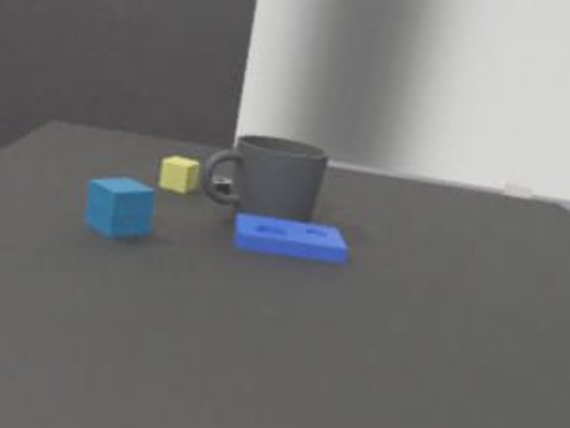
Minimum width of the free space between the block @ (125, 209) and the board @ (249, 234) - 79 millimeters
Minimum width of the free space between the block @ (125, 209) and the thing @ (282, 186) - 80 millimeters
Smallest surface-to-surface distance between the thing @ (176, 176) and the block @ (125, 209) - 146 millimeters
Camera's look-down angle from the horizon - 14°
